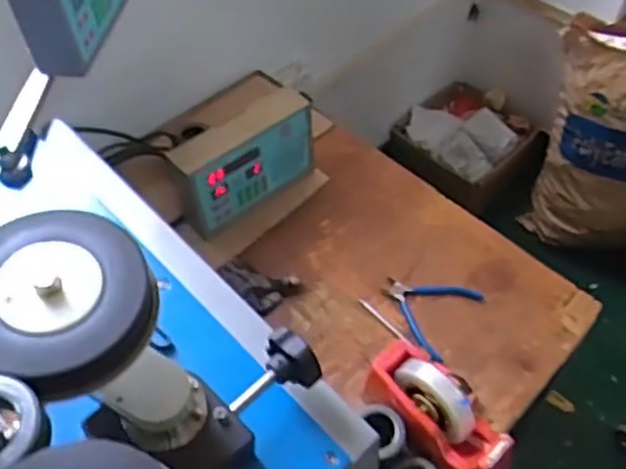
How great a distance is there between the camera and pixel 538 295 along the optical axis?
3.194 feet

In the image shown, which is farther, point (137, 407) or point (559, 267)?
point (559, 267)

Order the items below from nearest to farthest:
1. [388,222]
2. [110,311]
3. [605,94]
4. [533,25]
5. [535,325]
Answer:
[110,311] < [535,325] < [388,222] < [605,94] < [533,25]

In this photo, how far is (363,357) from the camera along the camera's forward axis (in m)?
0.94

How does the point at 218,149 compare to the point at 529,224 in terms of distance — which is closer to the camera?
the point at 218,149

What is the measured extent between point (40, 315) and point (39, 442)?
84 mm

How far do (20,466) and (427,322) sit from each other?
2.064ft

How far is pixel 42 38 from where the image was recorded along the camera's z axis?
31.24 inches

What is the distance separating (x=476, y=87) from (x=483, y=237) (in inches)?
37.97

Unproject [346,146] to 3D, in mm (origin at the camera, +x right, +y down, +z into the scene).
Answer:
(60, -155, 1165)

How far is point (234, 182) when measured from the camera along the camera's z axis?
3.303 feet

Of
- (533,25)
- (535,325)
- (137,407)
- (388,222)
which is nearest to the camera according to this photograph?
(137,407)

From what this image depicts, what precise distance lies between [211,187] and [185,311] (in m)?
0.28

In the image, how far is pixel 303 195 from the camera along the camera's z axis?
43.60 inches

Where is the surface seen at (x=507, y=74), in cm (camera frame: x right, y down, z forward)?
(53.7, -44.3, 178.9)

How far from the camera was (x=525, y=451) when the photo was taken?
1535 mm

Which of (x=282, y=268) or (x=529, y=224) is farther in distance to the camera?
(x=529, y=224)

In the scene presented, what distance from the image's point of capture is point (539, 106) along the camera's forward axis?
175.2cm

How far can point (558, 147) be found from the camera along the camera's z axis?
5.228ft

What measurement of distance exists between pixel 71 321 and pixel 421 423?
1.534 ft

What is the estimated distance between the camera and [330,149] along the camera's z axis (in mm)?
1164

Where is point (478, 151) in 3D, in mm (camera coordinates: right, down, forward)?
(451, -225, 1770)

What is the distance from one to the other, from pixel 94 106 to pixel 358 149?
430 mm
